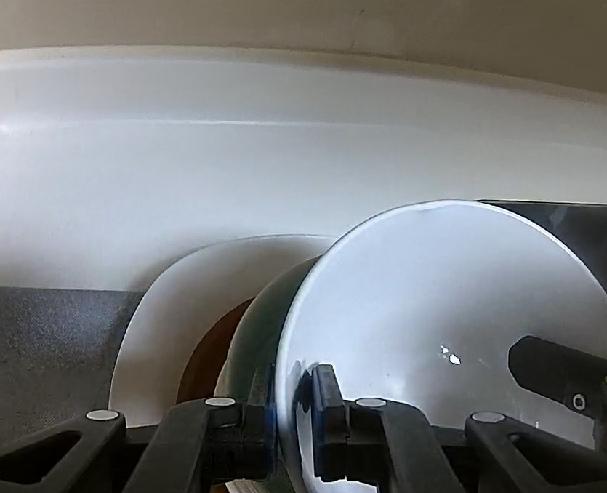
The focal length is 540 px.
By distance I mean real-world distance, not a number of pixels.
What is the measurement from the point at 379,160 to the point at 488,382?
241mm

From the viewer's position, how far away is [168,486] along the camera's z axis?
0.070 m

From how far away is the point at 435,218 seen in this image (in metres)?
0.159

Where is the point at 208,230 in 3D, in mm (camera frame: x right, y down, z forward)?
(-59, -10, 334)

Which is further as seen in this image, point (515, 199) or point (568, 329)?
point (515, 199)

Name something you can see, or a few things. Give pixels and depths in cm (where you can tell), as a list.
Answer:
- teal bowl [266, 335]
- white plate [182, 313]: 25.9 cm
- large white bowl [444, 328]: 18.4 cm

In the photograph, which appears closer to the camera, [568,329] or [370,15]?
[568,329]

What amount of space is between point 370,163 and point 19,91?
0.851 feet

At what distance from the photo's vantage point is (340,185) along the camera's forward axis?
0.376m

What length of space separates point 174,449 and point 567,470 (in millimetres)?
65

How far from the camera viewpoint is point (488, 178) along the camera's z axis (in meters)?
0.410

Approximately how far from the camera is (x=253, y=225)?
34.2 centimetres

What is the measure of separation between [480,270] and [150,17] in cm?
26.8

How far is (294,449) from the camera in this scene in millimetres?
122

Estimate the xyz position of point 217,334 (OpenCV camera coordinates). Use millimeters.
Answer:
(-42, 43, 260)

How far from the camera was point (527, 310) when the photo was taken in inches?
6.83

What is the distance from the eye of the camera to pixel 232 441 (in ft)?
0.318
